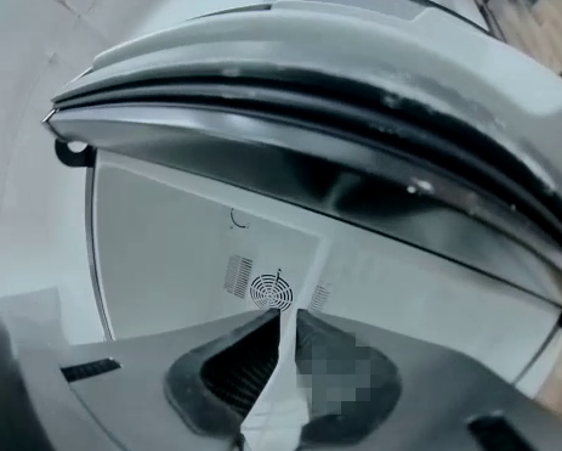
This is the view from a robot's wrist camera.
In this picture, how far from the camera is the surface at x=278, y=276 (cm)? Round it. Answer in JSON.

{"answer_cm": 32}

Checking: how far is the surface at x=253, y=373 from my camera right now (cm)? Round it. Answer in JSON.

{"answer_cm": 8}

How far away from the viewer does the surface at x=279, y=274 sit (cm)? Round it. Answer in JSON.

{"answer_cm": 32}

